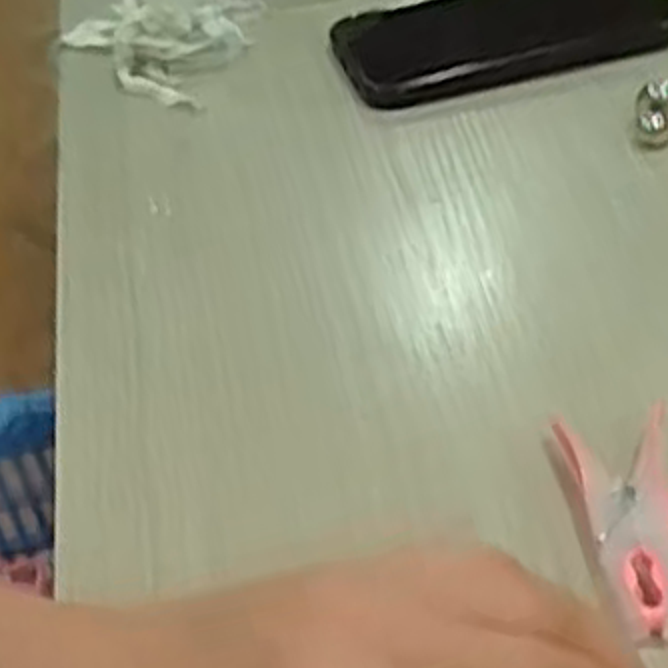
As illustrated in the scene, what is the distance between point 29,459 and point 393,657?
690 millimetres

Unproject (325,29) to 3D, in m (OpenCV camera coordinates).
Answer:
(-0.004, -0.143, 0.587)

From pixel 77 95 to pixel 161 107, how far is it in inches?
1.52

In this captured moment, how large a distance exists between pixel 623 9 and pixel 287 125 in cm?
15.9

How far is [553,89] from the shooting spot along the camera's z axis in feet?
1.762

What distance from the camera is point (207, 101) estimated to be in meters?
0.546

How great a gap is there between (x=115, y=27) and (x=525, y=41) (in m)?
0.186

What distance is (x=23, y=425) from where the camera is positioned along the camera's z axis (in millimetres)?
855

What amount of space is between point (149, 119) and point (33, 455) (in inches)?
16.33

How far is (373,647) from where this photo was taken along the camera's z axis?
0.745 feet

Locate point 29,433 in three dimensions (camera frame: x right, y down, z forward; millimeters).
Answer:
(-215, 70, 863)

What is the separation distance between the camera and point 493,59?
53.4cm

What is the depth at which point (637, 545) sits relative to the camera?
341 mm

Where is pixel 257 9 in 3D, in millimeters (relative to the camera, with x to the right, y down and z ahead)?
(-36, -152, 589)

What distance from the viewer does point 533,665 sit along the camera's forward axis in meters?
0.232

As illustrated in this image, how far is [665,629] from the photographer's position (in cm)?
32.4

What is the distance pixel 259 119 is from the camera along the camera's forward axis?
54.9 centimetres

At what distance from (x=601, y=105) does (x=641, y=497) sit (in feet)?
0.748
